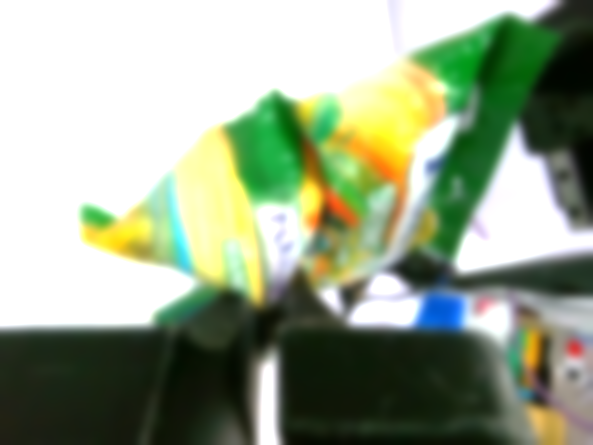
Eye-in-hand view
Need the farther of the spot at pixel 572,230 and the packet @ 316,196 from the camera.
the spot at pixel 572,230
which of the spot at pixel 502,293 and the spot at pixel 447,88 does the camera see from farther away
the spot at pixel 502,293
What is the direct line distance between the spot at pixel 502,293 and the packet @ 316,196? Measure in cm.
43.6 centimeters
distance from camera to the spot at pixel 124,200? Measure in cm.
25.7 centimeters
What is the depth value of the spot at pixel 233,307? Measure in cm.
9.1 centimeters
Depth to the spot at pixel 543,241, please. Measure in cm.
73.1 centimeters
